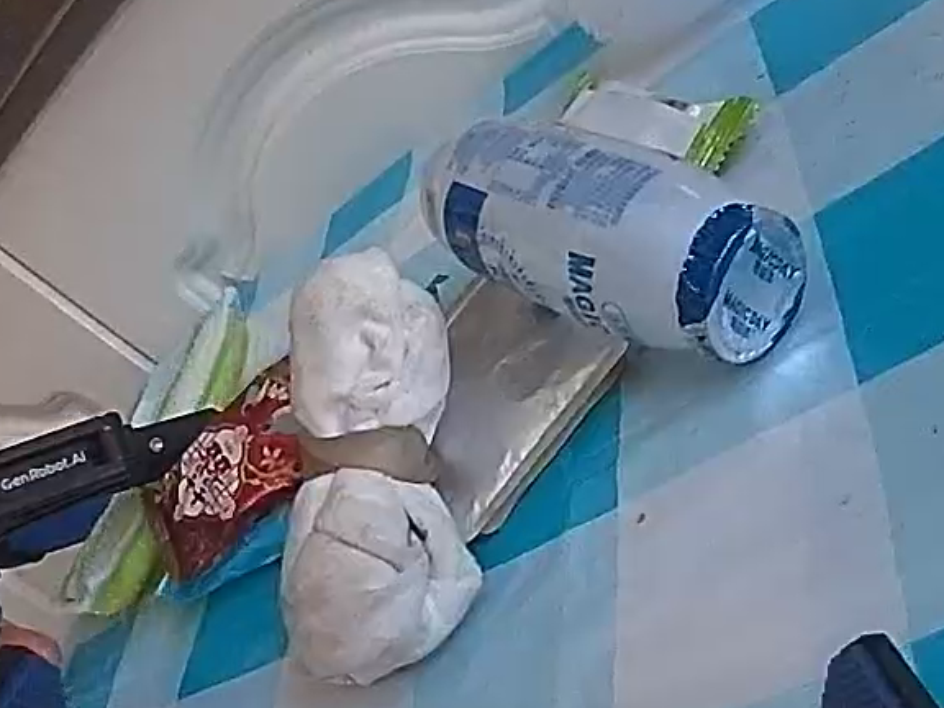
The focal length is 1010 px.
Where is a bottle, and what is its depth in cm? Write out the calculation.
Pixel: (615, 236)
Opposite edges: (581, 320), (648, 147)
Size in pixels = sqrt((648 - 581)**2 + (320 - 147)**2) = 186 px
Real size ~ 3.9 cm
Distance = focal length * real size / size in pixels = 1010 * 3.9 / 186 = 21.2 cm
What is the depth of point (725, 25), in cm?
30.7
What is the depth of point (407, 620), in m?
0.207
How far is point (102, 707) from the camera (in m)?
0.341
